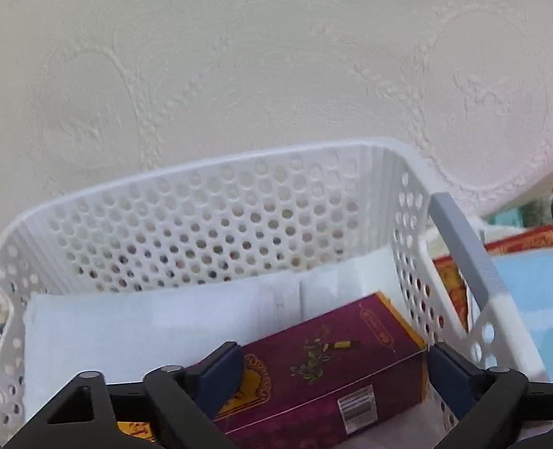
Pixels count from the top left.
When the spot at (287, 212) and the spot at (265, 117) are compared by distance to the camera, the closer is the spot at (287, 212).
When the spot at (370, 297) and the spot at (54, 334) are compared by distance to the camera, the closer is the spot at (370, 297).
When the spot at (126, 232) and the spot at (495, 278) are compared by distance to the camera, the closer is the spot at (495, 278).
Straight-line distance, the spot at (297, 212) to the spot at (126, 232): 12.9 cm.
The z-distance from the camera to the spot at (297, 212) is 26.5 cm.
